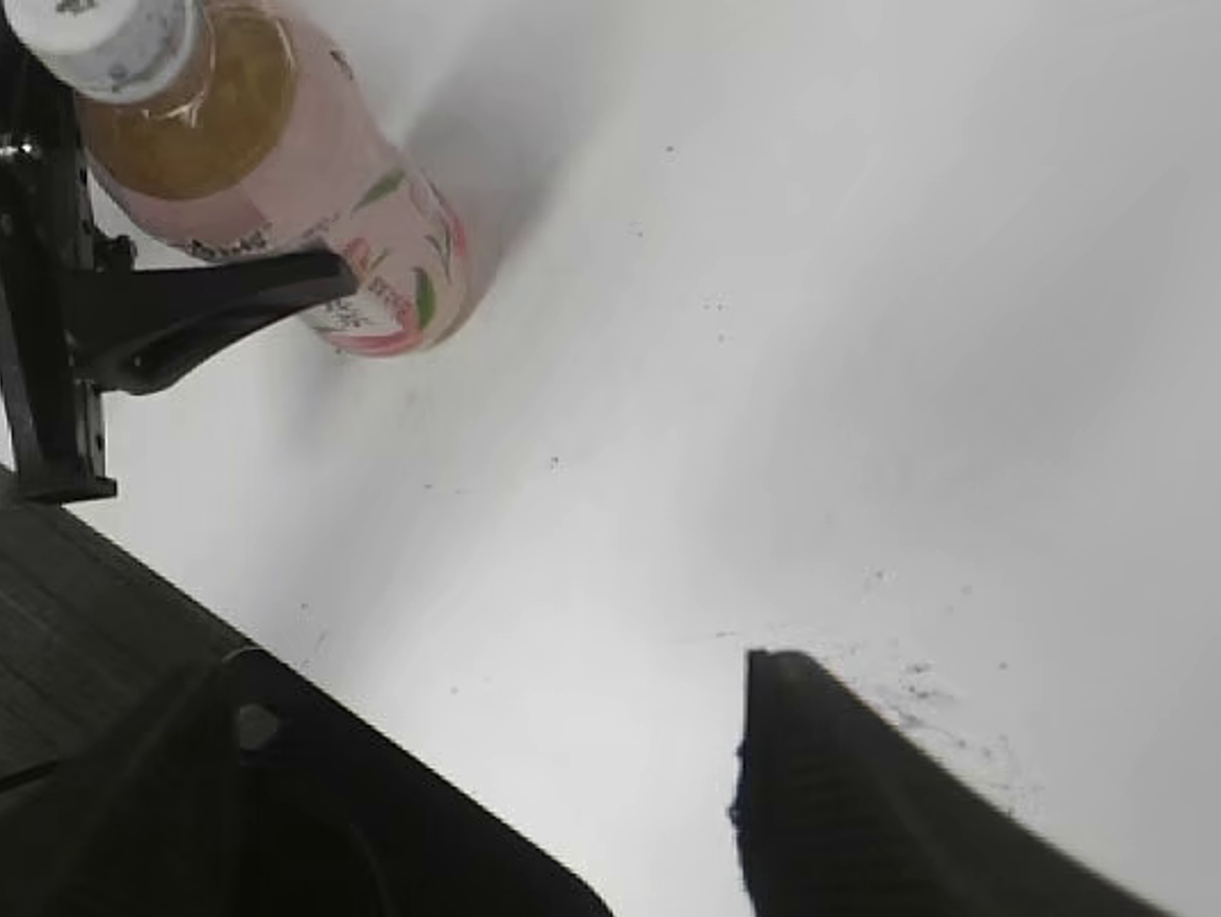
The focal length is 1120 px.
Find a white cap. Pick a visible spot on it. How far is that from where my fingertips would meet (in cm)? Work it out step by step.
Where the fingertips would meet: at (491, 742), depth ≈ 12.1 cm
White cap: at (117, 51), depth ≈ 22.2 cm
Ahead = object depth - fingertip depth = 22.2 - 12.1 = 10.1 cm
Right of the fingertips ≈ -7.4 cm
Down from the fingertips ≈ -11.5 cm
Total distance = √(ahead² + right² + down²) = √(10.1² + (-7.4)² + (-11.5)²) = 17.0 cm
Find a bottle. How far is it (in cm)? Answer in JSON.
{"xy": [234, 138], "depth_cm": 24.8}
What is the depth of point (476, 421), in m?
0.419
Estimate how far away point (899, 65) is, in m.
0.382
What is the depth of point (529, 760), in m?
0.408
